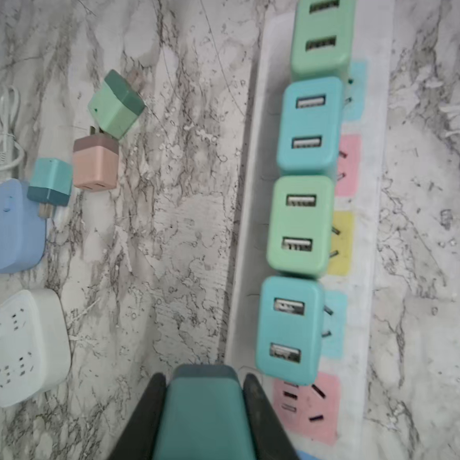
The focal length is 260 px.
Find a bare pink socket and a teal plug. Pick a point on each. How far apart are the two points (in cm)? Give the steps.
Bare pink socket: at (350, 143), depth ~ 15.1 cm
Teal plug: at (48, 190), depth ~ 27.9 cm
Gap across the image ~ 24.9 cm
Depth gap = 27.9 - 15.1 = 12.8 cm
Total distance = sqrt(gap across the image**2 + depth gap**2) = sqrt(24.9**2 + 12.8**2) = 28.0 cm
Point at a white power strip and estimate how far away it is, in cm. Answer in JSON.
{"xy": [28, 349], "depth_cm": 25.7}
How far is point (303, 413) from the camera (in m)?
0.146
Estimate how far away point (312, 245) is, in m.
0.111
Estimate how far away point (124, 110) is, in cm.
25.1
